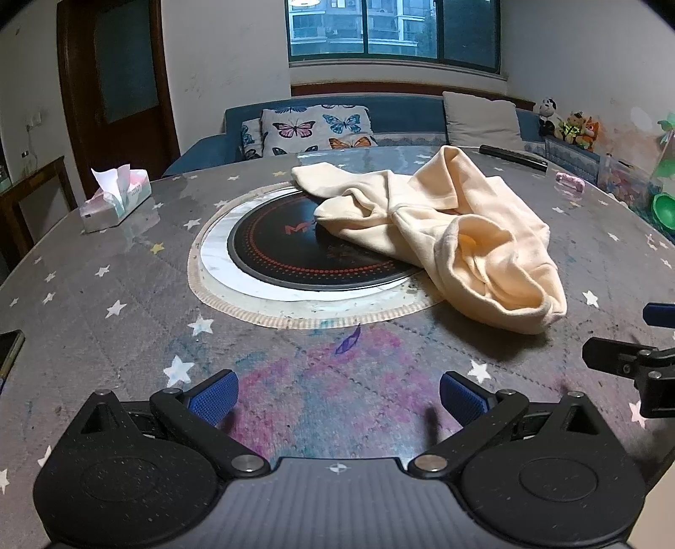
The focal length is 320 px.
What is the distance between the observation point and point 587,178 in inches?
57.96

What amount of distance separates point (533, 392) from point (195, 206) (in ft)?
1.49

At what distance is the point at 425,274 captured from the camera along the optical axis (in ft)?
0.85

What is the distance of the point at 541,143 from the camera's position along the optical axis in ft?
5.92

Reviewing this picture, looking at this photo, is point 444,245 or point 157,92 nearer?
point 444,245

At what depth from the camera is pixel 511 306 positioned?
7.52 inches

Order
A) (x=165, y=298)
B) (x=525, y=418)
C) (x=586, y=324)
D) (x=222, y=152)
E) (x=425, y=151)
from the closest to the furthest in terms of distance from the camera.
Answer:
(x=525, y=418), (x=586, y=324), (x=165, y=298), (x=425, y=151), (x=222, y=152)

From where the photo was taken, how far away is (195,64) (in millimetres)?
1389

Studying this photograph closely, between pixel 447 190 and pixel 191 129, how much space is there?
6.431ft

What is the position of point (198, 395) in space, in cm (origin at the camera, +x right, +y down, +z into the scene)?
(-5.2, 3.7, 10.4)

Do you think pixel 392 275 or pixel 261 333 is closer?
pixel 261 333

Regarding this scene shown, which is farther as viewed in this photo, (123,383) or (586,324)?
(586,324)

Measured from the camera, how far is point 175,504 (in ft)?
0.14

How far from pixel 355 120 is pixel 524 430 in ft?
5.66

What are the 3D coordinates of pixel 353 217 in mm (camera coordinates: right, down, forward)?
(12, -76, 296)

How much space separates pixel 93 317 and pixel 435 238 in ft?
1.03

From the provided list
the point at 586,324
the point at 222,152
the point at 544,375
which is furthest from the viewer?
the point at 222,152

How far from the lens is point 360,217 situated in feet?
1.06

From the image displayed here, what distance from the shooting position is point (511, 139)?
1.70 meters

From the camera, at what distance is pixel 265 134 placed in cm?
145.0

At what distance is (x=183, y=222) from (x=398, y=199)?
0.27 metres

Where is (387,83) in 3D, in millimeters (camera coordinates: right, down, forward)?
(342, -1528, 1865)

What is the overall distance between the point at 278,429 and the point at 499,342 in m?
0.15
